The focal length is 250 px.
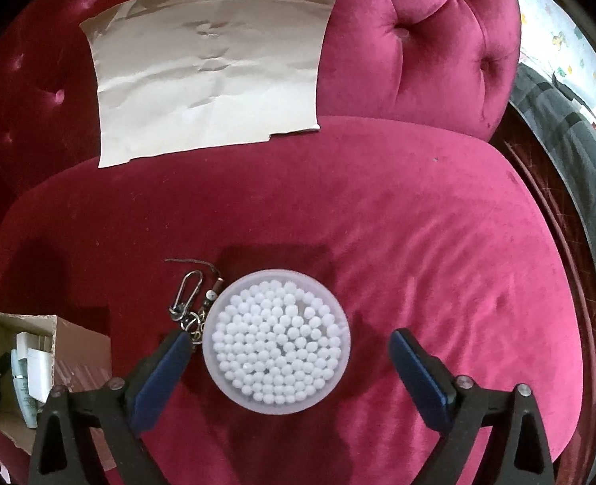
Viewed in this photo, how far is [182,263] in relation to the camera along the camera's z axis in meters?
0.19

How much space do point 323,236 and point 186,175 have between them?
0.538ft

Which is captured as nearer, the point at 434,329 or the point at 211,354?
the point at 211,354

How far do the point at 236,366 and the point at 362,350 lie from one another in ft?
0.36

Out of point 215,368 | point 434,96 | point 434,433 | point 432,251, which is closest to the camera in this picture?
point 215,368

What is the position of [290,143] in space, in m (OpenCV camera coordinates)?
(-0.008, -0.117, 0.271)

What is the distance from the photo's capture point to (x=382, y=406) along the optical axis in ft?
0.47

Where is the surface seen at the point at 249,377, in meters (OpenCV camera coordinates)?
(-0.020, 0.055, 0.089)

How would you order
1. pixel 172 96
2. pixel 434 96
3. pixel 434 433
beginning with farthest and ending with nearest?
pixel 434 96
pixel 172 96
pixel 434 433

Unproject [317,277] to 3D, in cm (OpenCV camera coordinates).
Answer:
(1.5, 2.7, 19.1)

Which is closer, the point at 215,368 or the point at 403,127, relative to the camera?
the point at 215,368

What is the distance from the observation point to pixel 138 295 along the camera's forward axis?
6.91 inches

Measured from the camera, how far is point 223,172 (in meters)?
0.24

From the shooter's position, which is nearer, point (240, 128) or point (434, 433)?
point (434, 433)

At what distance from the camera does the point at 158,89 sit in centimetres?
23.8

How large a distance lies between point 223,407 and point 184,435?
0.04 metres

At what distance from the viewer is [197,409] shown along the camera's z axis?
0.14 m

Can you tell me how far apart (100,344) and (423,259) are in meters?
0.29

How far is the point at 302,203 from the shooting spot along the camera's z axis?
0.23 m

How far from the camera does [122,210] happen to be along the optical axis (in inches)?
8.64

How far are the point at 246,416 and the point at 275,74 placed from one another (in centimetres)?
36.5

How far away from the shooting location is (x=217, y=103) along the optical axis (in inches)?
10.63

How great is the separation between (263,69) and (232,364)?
32.3 centimetres
